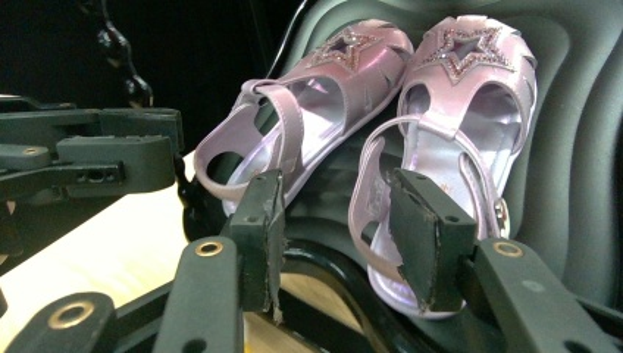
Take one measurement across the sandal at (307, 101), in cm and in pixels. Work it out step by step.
Physical size ≈ 16.4 cm
Opposite edges: (215, 196), (386, 22)
Size in pixels = sqrt((386 - 215)^2 + (196 - 22)^2) = 244 px
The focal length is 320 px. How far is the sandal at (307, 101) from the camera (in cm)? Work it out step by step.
Distance from the camera = focal length * physical size / size in pixels = 320 * 16.4 / 244 = 21.5 cm
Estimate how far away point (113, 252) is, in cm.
38.4
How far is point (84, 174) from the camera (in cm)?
12.5
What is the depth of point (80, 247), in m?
0.400
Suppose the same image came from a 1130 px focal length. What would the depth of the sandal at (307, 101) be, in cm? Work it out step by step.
Distance from the camera = focal length * physical size / size in pixels = 1130 * 16.4 / 244 = 76.0 cm
